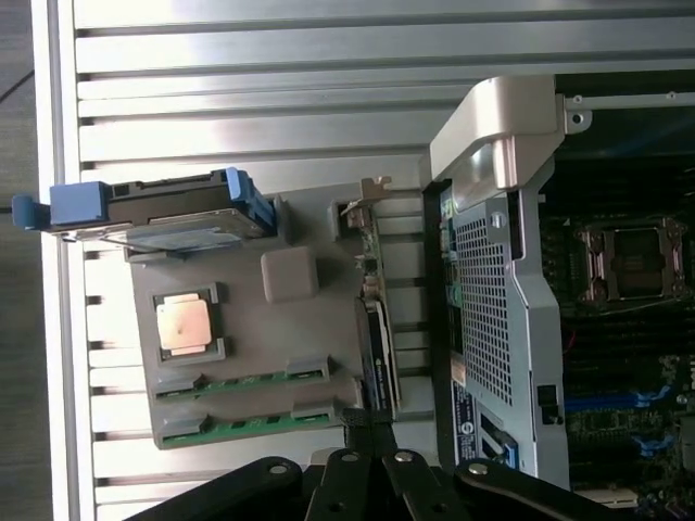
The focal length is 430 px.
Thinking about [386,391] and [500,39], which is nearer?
[386,391]

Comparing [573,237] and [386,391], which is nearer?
[386,391]

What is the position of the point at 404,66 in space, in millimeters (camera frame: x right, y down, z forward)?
(53, -182, 389)

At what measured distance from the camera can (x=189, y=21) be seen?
38.5cm

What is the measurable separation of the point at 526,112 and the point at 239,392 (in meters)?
0.30

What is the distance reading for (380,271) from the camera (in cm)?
30.1

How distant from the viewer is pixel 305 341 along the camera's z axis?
1.214 feet

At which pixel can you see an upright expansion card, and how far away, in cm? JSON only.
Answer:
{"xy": [376, 327], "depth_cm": 29.9}

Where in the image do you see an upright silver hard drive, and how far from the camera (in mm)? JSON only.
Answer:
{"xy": [174, 211], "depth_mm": 224}

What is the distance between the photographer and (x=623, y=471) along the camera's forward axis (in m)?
0.36

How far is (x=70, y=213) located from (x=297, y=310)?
194mm

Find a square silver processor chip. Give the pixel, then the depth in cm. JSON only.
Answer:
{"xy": [182, 325], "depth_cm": 35.5}

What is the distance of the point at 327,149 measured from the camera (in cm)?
38.5

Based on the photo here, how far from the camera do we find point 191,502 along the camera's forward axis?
8.4 centimetres

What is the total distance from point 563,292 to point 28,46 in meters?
1.58

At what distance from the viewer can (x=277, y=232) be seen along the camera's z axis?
337 mm

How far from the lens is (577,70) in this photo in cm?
39.5

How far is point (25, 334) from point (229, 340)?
1180 millimetres

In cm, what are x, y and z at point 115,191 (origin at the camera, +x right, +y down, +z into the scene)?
(-12.1, -3.9, 22.3)

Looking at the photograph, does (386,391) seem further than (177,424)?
No
